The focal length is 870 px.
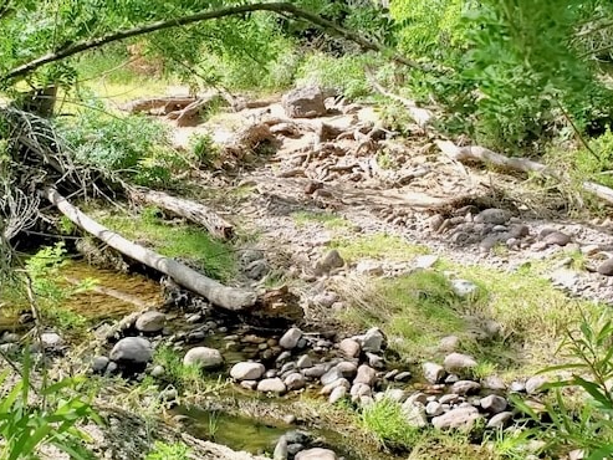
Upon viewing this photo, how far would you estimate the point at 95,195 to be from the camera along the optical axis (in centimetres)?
626

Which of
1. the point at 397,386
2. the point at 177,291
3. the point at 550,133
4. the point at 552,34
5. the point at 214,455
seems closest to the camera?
the point at 552,34

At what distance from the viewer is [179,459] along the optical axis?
205 centimetres

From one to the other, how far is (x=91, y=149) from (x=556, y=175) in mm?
3233

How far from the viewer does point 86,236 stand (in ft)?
19.3

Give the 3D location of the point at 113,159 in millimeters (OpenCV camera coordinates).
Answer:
(-1368, -499, 6202)

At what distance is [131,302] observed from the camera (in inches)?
204

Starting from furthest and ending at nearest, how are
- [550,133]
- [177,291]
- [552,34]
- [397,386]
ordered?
[550,133]
[177,291]
[397,386]
[552,34]

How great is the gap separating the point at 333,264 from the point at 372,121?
2910 millimetres

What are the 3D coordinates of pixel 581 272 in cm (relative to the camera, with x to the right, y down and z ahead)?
(159, 25, 500)

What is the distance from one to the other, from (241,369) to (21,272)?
6.92 ft

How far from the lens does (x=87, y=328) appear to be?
4489 millimetres

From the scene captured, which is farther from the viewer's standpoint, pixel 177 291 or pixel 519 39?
pixel 177 291

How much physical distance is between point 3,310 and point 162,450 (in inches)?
108

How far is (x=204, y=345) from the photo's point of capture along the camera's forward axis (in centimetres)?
464

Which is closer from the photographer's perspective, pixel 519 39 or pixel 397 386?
pixel 519 39

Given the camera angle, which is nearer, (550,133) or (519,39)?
(519,39)

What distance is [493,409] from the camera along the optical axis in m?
3.81

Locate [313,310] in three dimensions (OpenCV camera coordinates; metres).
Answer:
(0.04, 0.45, 4.92)

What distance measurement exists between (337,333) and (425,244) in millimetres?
1274

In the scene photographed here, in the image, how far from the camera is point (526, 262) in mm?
5231

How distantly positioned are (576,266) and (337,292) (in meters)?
1.41

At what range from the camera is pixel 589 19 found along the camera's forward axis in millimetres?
1039
